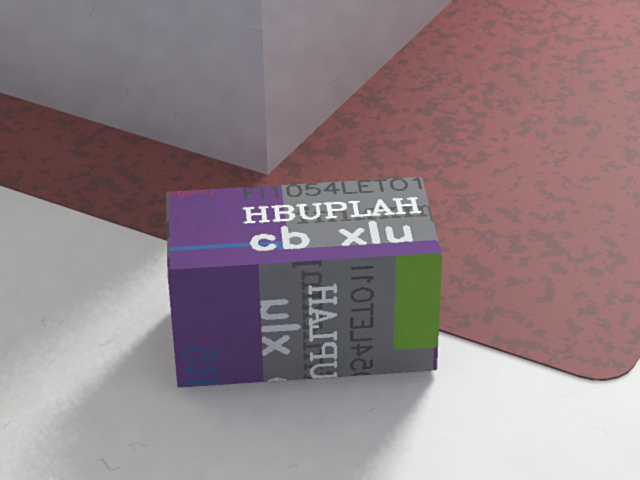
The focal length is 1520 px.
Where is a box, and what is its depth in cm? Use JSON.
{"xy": [303, 281], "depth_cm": 44.2}
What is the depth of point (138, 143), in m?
0.574
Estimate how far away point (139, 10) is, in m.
0.545
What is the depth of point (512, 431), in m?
0.447
